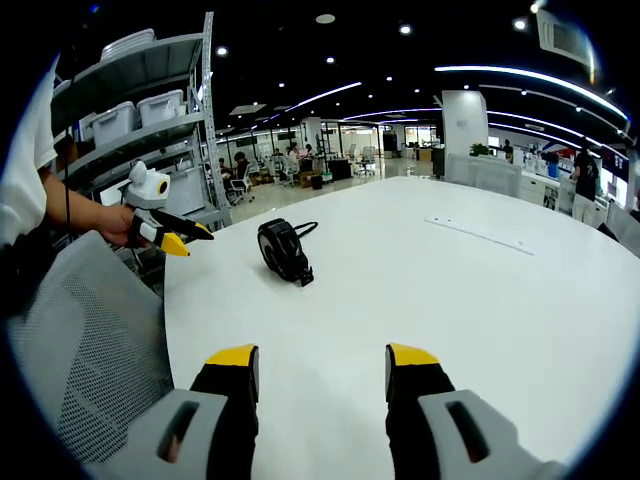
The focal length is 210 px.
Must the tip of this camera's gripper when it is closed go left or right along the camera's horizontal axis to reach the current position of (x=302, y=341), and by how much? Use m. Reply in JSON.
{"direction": "left", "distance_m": 0.026}

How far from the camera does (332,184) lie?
467.4 cm

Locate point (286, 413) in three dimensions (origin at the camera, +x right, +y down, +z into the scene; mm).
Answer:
(-31, 141, 137)

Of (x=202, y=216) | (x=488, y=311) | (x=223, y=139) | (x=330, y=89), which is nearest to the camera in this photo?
(x=488, y=311)

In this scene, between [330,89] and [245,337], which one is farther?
[330,89]

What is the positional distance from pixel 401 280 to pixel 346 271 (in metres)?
0.09

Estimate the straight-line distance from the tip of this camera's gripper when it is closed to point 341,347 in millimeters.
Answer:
86

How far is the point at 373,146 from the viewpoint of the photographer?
5403 millimetres

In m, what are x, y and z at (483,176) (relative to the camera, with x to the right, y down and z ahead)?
(0.786, -0.349, 0.777)

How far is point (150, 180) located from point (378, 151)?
5.98 m

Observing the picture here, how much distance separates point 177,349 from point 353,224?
17.08 inches

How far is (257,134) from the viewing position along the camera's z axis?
5.23 metres

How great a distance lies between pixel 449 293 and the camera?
24.3 cm

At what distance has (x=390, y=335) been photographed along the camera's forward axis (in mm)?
205

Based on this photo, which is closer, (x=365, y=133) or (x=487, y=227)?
(x=487, y=227)

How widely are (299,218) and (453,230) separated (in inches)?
15.76

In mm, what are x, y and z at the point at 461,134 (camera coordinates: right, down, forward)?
(3209, -2628, 3627)

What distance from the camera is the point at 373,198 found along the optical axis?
0.70 meters

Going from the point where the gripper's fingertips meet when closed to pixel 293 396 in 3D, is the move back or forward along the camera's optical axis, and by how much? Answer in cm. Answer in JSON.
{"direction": "forward", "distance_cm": 2.8}

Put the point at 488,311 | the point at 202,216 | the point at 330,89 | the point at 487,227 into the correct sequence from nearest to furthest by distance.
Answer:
the point at 488,311
the point at 487,227
the point at 202,216
the point at 330,89

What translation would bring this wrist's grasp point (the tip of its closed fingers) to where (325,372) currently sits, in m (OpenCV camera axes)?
(-0.002, 0.056, 0.050)

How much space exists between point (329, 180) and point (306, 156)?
1.13 m

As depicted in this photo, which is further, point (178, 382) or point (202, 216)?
point (202, 216)

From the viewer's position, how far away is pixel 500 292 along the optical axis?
218 mm

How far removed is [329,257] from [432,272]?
17.5 centimetres

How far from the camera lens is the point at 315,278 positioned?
318mm

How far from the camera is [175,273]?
14.94 inches
